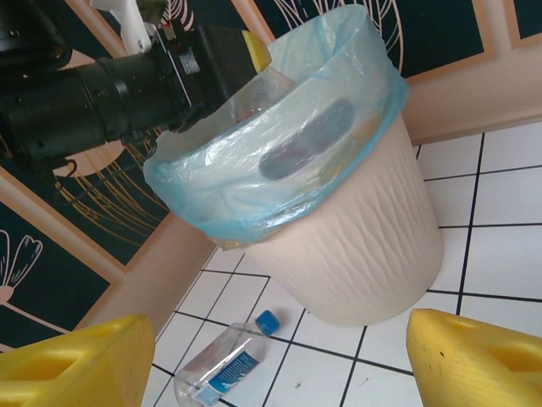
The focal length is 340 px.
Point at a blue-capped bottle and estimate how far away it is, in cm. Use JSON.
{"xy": [235, 352], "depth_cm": 43.9}
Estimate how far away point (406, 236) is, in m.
0.341
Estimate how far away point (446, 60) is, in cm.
52.0
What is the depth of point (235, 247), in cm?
33.6
